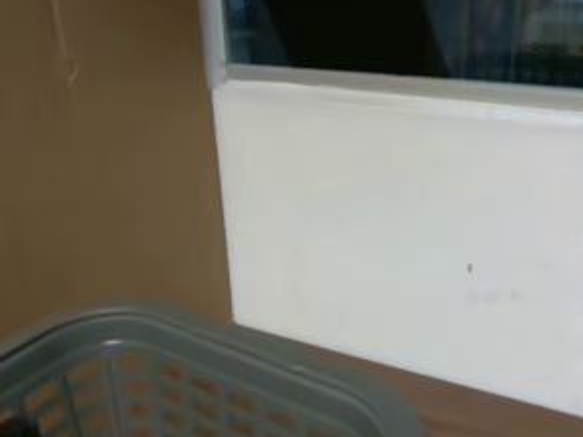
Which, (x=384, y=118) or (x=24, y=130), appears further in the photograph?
(x=384, y=118)

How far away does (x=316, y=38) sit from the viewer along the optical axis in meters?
0.777

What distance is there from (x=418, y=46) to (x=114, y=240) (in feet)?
1.302

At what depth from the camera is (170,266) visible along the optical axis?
2.623 feet

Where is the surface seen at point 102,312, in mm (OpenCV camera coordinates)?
(-142, 71, 498)

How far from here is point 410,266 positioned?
2.588ft

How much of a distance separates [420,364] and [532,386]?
0.142m

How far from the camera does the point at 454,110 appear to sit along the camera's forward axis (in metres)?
0.693

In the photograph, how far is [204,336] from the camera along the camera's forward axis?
1.542 ft

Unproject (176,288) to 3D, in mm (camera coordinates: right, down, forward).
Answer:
(-142, 87, 817)

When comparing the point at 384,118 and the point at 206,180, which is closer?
the point at 384,118

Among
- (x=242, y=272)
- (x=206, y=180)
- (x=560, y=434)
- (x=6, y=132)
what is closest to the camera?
(x=6, y=132)

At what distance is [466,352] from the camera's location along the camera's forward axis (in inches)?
31.40

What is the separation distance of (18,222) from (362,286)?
1.377 ft

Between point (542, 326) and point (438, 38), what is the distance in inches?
13.70

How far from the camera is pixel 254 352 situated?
448 mm

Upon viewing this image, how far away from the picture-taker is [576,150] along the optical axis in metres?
0.648

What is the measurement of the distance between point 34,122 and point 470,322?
1.738ft

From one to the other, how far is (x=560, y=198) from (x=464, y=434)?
0.966 feet

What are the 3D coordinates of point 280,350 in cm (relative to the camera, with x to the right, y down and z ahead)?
(-0.7, 9.1, 45.0)

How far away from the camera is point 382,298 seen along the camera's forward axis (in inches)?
32.62

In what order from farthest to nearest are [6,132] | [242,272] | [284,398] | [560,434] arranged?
[242,272] → [560,434] → [6,132] → [284,398]

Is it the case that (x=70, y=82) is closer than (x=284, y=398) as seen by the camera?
No
